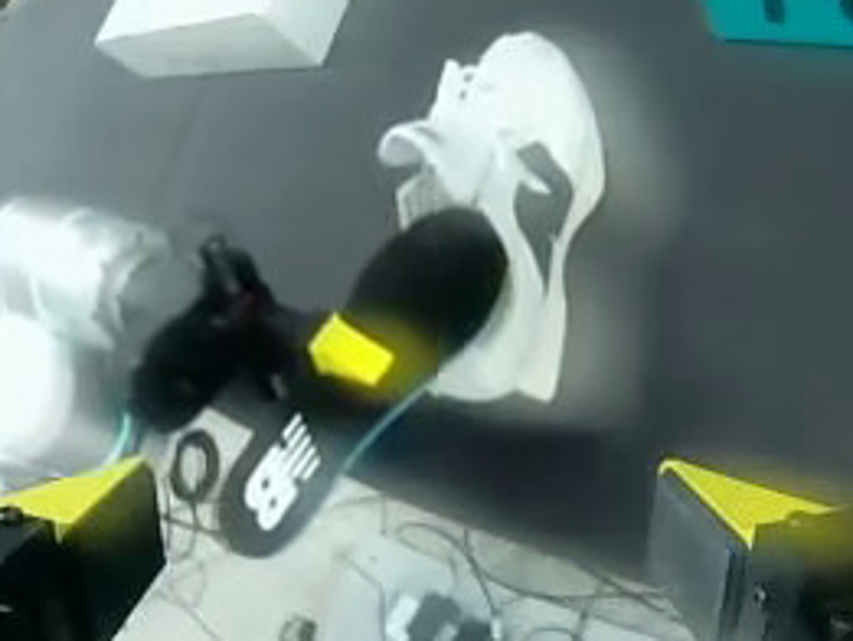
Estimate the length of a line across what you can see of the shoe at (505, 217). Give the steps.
Physical size ~ 25.0 cm
Opposite edges: (472, 68), (547, 399)
Size in the image = sqrt((547 - 472)**2 + (399 - 68)**2) = 339 px
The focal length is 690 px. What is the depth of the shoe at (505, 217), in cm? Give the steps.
Depth = focal length * physical size / size in the image = 690 * 25.0 / 339 = 50.9 cm
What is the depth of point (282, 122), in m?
0.729
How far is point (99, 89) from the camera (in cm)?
102.2
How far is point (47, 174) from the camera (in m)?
1.034
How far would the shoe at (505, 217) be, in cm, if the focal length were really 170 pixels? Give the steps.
Depth = focal length * physical size / size in the image = 170 * 25.0 / 339 = 12.5 cm
